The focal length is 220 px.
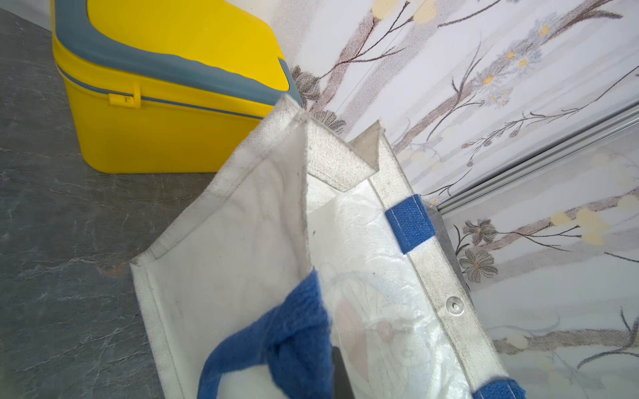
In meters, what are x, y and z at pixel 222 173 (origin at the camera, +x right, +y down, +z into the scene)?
(-0.059, -0.013, 0.130)

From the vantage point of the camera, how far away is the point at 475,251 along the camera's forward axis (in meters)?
0.739

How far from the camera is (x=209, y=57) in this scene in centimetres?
21.2

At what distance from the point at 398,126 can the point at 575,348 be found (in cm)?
66.7

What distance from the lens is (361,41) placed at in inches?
15.40

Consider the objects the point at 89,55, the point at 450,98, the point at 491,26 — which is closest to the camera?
the point at 89,55

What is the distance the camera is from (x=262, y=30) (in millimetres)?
293

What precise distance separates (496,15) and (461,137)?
0.279 metres

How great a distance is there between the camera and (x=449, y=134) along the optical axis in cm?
58.9

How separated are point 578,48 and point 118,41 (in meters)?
0.703

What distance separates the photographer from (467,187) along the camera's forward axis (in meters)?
0.795

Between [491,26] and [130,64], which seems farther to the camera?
[491,26]

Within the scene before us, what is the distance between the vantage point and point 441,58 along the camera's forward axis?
1.385 ft

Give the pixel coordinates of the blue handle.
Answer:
(293, 345)

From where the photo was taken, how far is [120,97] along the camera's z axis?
0.572ft

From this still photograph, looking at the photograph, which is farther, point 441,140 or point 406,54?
point 441,140

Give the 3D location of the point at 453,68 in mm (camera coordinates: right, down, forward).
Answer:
(258, -239, 441)

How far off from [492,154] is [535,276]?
1.119 ft
